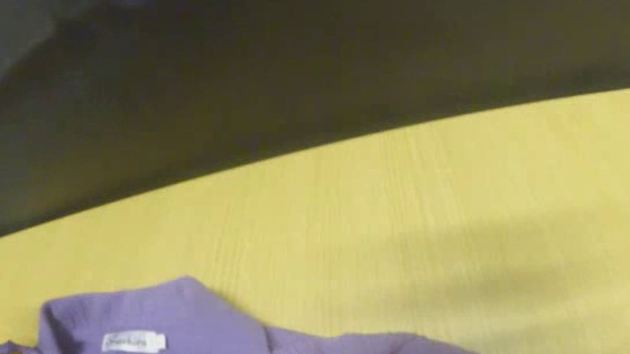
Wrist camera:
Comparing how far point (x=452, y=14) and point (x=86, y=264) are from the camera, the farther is point (x=86, y=264).
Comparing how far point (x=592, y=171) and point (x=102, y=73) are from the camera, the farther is point (x=102, y=73).
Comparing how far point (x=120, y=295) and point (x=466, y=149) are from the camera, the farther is point (x=466, y=149).
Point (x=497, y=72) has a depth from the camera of 10.6 inches.
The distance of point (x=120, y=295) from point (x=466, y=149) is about 10.9 inches.
